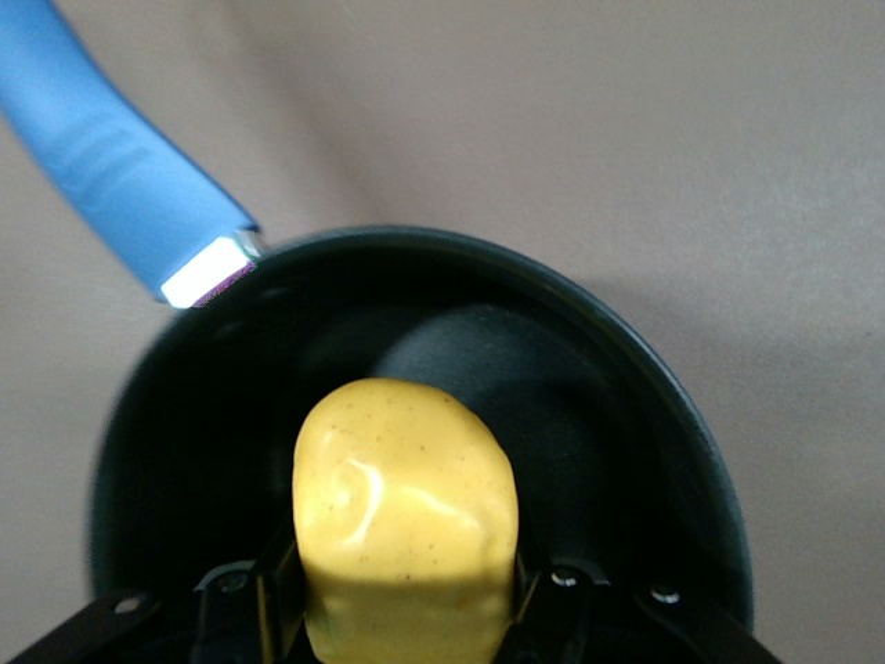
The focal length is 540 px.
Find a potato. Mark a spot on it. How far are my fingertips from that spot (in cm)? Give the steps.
Where the fingertips would meet: pixel (410, 529), depth ≈ 16.4 cm
Potato: pixel (405, 520), depth ≈ 11.8 cm
Ahead = object depth − fingertip depth = 11.8 − 16.4 = -4.6 cm
Right of the fingertips ≈ 0.2 cm
Down from the fingertips ≈ -1.9 cm
Distance = √(ahead² + right² + down²) = √((-4.6)² + 0.2² + (-1.9)²) = 5.0 cm
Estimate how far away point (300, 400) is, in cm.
20.2
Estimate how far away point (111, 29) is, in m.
0.240
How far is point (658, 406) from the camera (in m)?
0.120
